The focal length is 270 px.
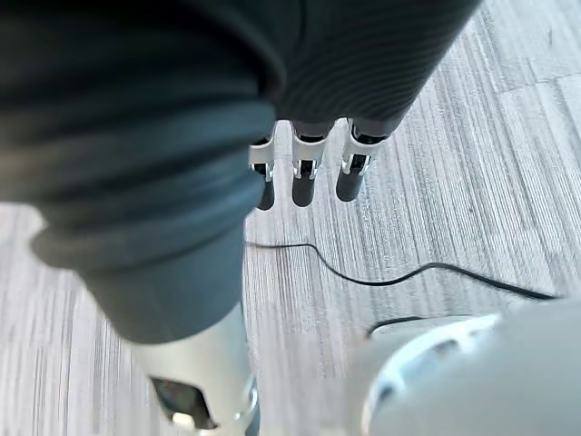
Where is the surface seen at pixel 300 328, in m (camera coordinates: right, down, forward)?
(0.041, 0.226, 0.627)

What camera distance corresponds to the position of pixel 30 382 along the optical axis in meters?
0.969

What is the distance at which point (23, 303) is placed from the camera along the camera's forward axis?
107.8cm

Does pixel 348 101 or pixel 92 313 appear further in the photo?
pixel 92 313

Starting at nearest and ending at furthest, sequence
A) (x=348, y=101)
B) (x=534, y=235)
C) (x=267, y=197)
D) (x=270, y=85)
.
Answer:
(x=270, y=85) < (x=348, y=101) < (x=267, y=197) < (x=534, y=235)

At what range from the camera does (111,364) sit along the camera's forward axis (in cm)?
83.0

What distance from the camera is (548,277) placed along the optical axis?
473 mm

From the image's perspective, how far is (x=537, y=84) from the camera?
532mm

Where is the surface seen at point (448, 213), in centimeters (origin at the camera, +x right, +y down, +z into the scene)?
(33.3, -3.1, 55.4)

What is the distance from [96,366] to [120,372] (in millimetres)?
108

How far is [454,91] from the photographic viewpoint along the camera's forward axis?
592 millimetres

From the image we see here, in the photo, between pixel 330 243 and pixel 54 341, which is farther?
pixel 54 341

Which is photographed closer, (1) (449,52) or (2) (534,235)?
(2) (534,235)

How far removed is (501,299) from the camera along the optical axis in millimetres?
493

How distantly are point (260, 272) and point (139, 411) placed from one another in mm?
524

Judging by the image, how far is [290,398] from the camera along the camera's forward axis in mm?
608

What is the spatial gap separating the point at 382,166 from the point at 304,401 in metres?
0.543

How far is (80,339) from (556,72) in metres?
1.427

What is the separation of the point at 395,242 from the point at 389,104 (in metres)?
0.545

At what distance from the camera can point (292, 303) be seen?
64.6cm

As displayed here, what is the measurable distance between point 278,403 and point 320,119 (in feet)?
2.237

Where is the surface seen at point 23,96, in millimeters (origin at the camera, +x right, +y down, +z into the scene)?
(-35, -18, 37)

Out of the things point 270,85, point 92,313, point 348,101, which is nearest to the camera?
point 270,85
